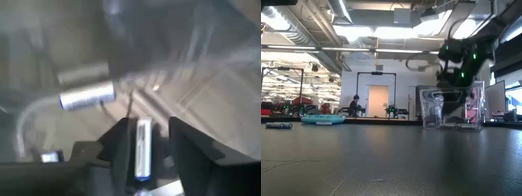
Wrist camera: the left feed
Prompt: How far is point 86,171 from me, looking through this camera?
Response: roughly 3.4 cm

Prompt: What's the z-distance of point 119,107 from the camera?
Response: roughly 14.0 cm

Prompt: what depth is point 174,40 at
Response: roughly 15.3 cm

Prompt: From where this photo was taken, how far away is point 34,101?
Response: roughly 14.3 cm

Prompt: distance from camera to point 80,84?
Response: roughly 14.6 cm

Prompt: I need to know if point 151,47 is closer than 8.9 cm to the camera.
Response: no

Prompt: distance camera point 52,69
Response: roughly 15.1 cm

